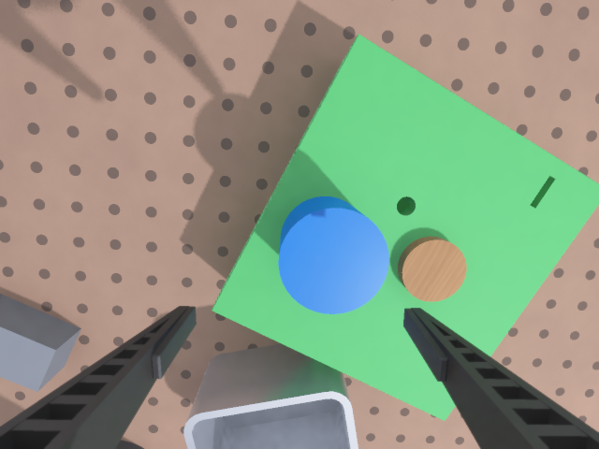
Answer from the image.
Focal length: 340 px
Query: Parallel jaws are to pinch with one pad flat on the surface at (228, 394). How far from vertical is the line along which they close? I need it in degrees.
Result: Around 90°.
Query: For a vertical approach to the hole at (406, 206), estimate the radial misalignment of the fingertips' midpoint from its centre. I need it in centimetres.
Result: Around 7 cm.
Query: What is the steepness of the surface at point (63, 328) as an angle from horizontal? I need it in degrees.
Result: Around 90°.
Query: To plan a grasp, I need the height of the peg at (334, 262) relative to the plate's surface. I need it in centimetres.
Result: Around 5 cm.
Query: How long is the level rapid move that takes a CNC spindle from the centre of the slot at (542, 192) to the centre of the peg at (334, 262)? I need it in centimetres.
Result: Around 14 cm.
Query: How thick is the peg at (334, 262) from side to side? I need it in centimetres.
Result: Around 5 cm.
